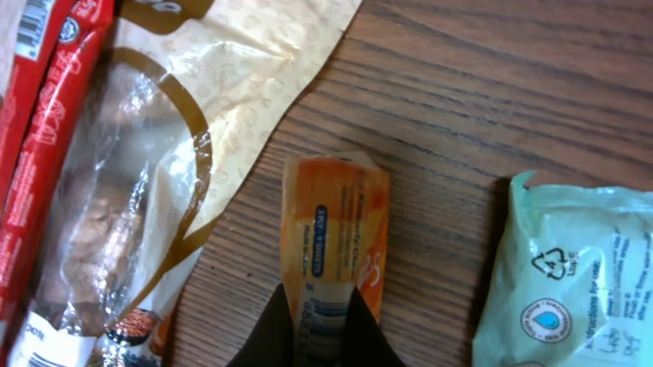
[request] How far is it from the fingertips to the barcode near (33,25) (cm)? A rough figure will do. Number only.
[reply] 12
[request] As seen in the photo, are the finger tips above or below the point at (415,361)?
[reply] above
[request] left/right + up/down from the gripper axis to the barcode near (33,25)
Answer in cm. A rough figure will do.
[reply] 9 left, then 7 up
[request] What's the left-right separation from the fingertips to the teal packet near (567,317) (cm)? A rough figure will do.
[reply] 7 right
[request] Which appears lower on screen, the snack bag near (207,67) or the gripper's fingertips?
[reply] the gripper's fingertips
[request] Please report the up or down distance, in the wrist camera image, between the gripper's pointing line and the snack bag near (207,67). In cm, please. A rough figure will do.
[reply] 6 up
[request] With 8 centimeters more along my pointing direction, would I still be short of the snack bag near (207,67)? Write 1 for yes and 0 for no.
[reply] 0
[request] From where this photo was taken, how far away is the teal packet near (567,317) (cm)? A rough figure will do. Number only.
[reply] 9
